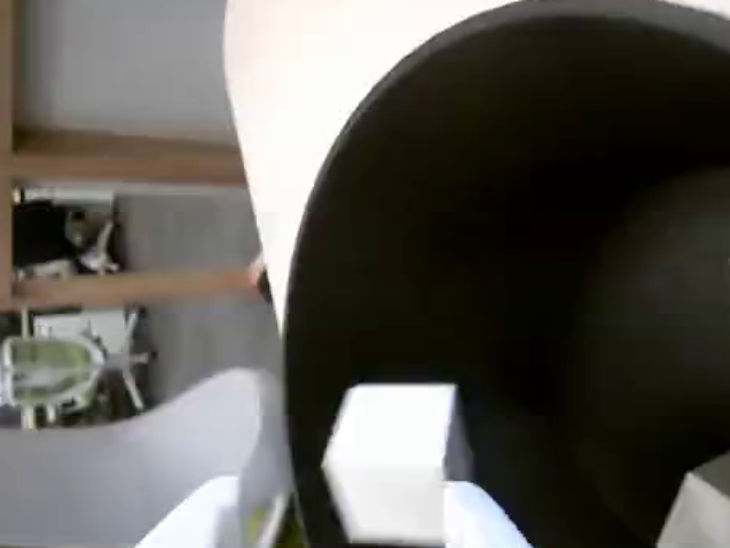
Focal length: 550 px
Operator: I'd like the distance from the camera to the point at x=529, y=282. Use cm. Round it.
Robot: It's about 18 cm away.
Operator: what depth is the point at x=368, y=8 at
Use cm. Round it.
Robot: 28 cm, roughly.
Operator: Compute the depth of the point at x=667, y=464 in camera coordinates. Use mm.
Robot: Approximately 165 mm.
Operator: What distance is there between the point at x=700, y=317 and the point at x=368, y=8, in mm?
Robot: Close to 205 mm.
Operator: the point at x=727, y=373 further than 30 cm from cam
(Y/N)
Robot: N
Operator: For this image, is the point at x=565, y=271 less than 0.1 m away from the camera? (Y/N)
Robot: N
